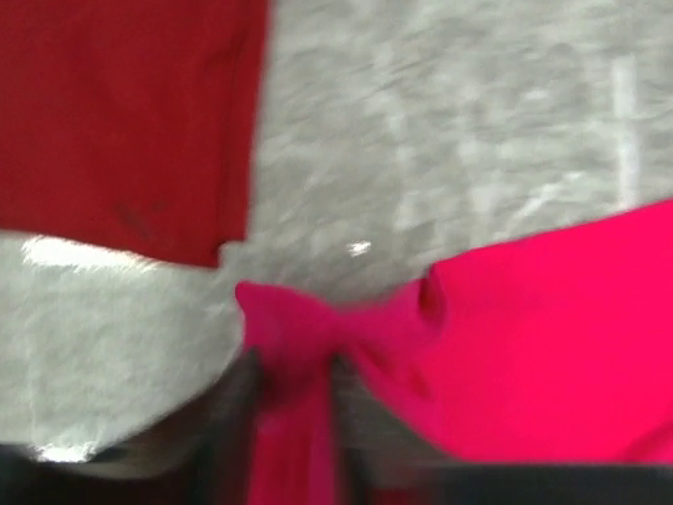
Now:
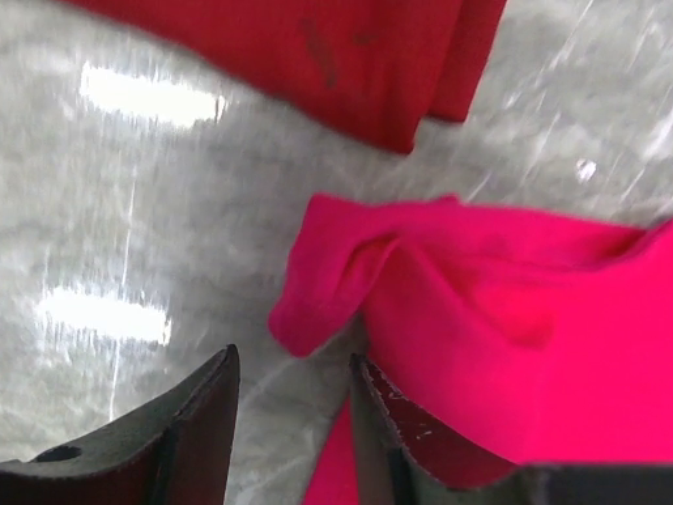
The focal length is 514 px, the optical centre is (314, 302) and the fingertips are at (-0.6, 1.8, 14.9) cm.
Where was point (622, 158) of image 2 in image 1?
[380, 235]
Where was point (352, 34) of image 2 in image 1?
[149, 205]
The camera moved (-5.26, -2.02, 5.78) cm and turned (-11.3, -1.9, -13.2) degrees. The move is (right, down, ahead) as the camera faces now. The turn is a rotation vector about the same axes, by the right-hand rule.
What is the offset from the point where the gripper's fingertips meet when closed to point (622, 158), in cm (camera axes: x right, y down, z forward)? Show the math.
In image 1: (380, 235)
Lens distortion: small
With the camera's turn undone = (380, 235) rotated by (11.3, 1.9, 13.2) degrees = (427, 148)
Parallax in x = 427 - 622 = -195 px
Pixels from centre = 427 - 314 = 113 px
Depth = (focal length · move right - pixels from centre · move ahead) / parallax = (514 · (-5.26) - 113 · 5.78) / (-195) = (-2703.64 - 653.14) / (-195) = -3356.78 / (-195) = 17.2 cm
Right of the camera ≈ 10.5 cm
Down from the camera ≈ -4.9 cm
From the fingertips = (right, down, depth) - fingertips = (10.5, -4.9, 17.2) - (-0.6, 1.8, 14.9) = (11.1, -6.7, 2.3) cm
If I closed now, would that point be between the fingertips? no
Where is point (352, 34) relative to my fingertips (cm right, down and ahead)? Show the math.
In image 1: (149, 205)
Lens distortion: small
With the camera's turn undone = (149, 205) rotated by (11.3, 1.9, 13.2) degrees = (197, 61)
Parallax in x = 197 - 352 = -155 px
Pixels from centre = 197 - 314 = -117 px
Depth = (focal length · move right - pixels from centre · move ahead) / parallax = (514 · (-5.26) - (-117) · 5.78) / (-155) = (-2703.64 - (-676.26)) / (-155) = -2027.38 / (-155) = 13.1 cm
Right of the camera = (x - centre x) · depth / focal length = (352 - 314) · 13.1 / 514 = 1.0 cm
Down from the camera = (y - centre y) · depth / focal length = (34 - 302) · 13.1 / 514 = -6.8 cm
From the fingertips = (right, down, depth) - fingertips = (1.0, -6.8, 13.1) - (-0.6, 1.8, 14.9) = (1.6, -8.6, -1.8) cm
If I closed now, would that point be between the fingertips? no
